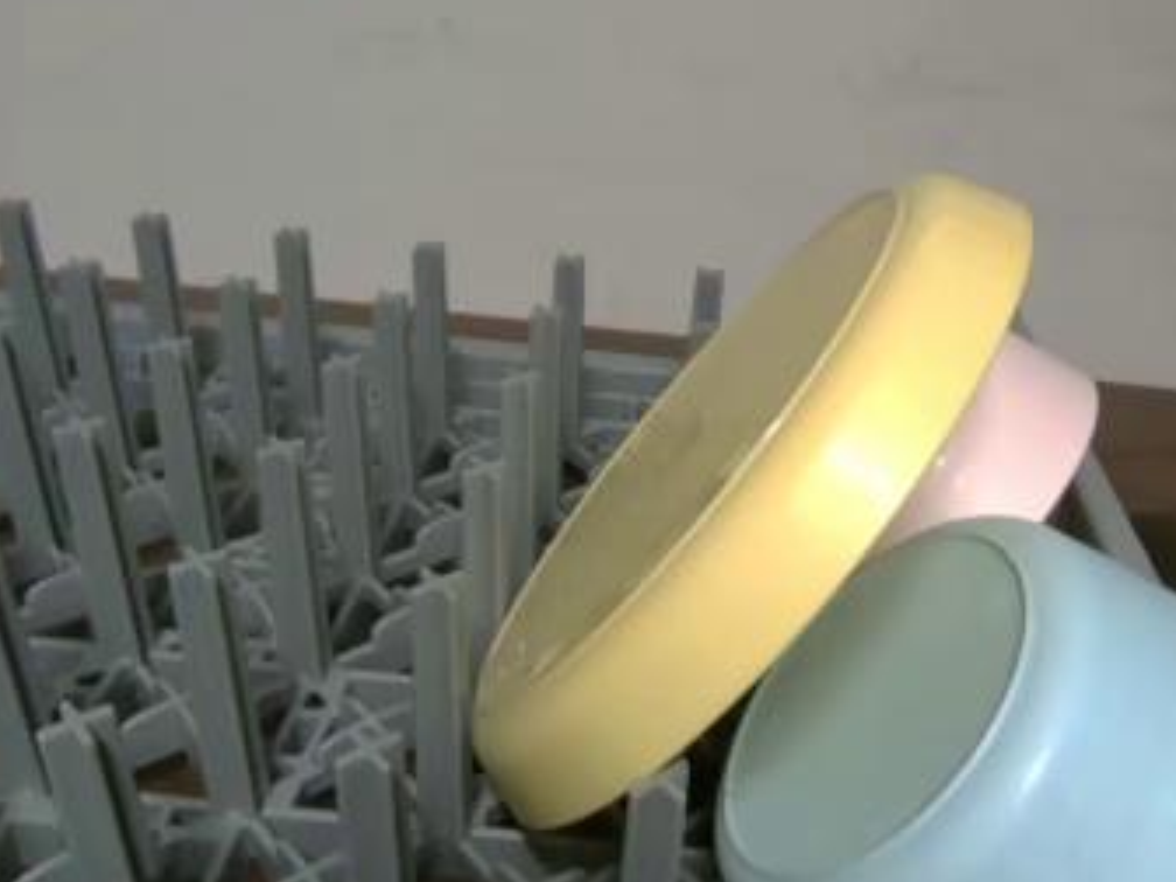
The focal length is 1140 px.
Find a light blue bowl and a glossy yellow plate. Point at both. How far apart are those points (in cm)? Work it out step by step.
Light blue bowl: pixel (1013, 778), depth: about 19.0 cm
Glossy yellow plate: pixel (768, 481), depth: about 19.3 cm
Offset across the image: about 6.5 cm
Depth offset = 19.3 - 19.0 = 0.3 cm
Distance = sqrt(offset across the image^2 + depth offset^2) = sqrt(6.5^2 + 0.3^2) = 6.5 cm
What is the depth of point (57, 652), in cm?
33.2
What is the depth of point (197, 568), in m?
0.247
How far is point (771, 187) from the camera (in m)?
0.567
